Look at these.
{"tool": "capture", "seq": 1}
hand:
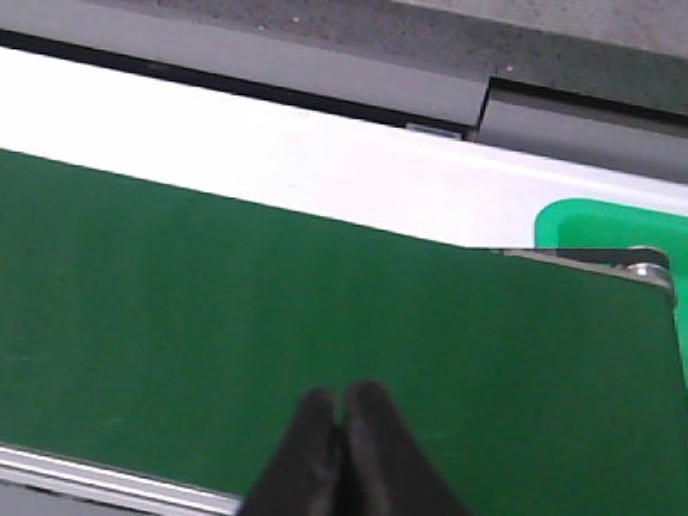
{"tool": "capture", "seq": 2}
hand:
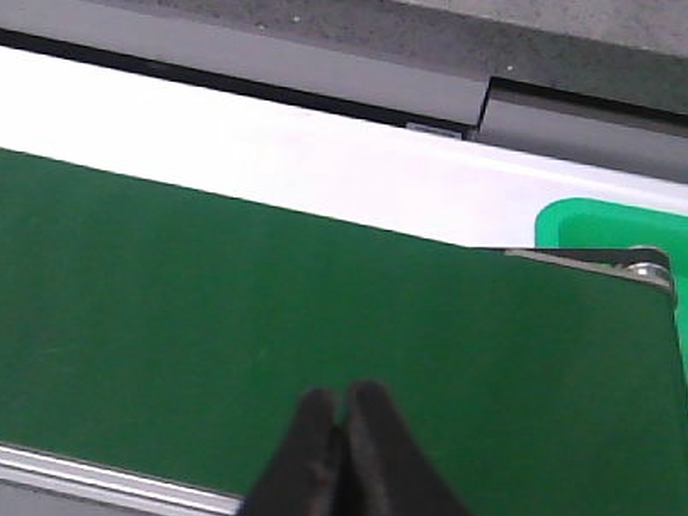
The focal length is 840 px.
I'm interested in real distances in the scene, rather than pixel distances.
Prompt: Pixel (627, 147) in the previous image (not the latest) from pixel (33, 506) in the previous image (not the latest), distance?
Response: In the real scene, pixel (627, 147) in the previous image (not the latest) and pixel (33, 506) in the previous image (not the latest) are separated by 42.1 cm, point to point.

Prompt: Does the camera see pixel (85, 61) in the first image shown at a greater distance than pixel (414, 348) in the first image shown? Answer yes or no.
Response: yes

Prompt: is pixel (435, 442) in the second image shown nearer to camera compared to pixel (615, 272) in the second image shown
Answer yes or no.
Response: yes

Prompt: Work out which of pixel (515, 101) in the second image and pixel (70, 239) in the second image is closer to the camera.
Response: Of the two, pixel (515, 101) in the second image and pixel (70, 239) in the second image, the one nearest the camera is pixel (70, 239) in the second image.

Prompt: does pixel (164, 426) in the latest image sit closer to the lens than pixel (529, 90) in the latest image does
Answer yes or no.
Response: yes

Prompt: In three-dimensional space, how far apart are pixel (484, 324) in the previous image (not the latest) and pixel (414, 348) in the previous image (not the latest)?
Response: Measured in 3D, the distance from pixel (484, 324) in the previous image (not the latest) to pixel (414, 348) in the previous image (not the latest) is 3.5 cm.

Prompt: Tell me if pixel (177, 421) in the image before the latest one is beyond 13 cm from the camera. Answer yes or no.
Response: yes

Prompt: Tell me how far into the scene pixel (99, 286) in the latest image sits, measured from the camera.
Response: In camera coordinates, pixel (99, 286) in the latest image has a depth of 34.2 cm.

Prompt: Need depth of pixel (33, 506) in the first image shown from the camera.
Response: The picture puts pixel (33, 506) in the first image shown at a depth of 34.2 cm.

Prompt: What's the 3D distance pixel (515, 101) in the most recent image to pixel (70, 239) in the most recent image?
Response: Taking depth into account, pixel (515, 101) in the most recent image and pixel (70, 239) in the most recent image are 31.5 cm apart.

